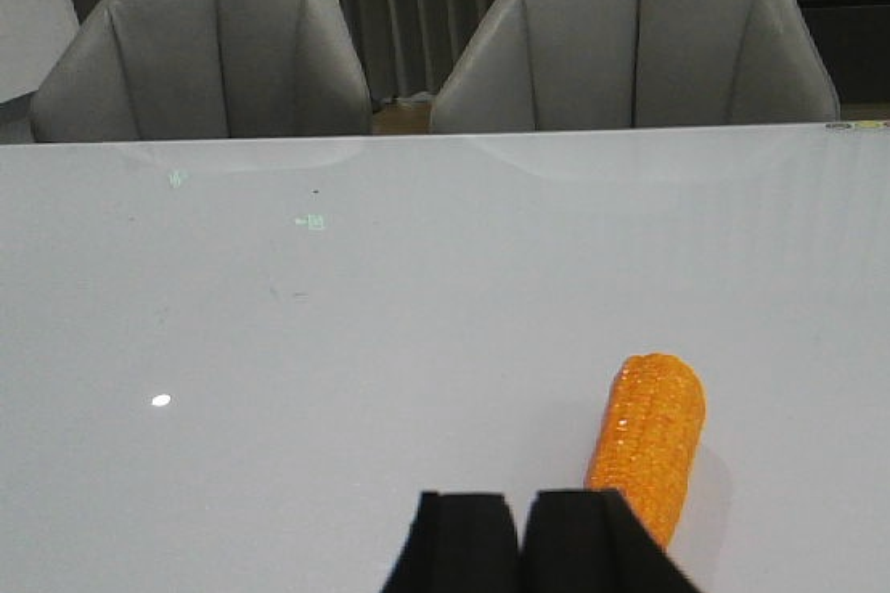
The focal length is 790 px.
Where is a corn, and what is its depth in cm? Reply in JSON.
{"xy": [651, 434], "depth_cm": 33.3}
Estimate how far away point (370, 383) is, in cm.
45.4
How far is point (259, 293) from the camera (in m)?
0.560
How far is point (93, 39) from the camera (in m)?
1.138
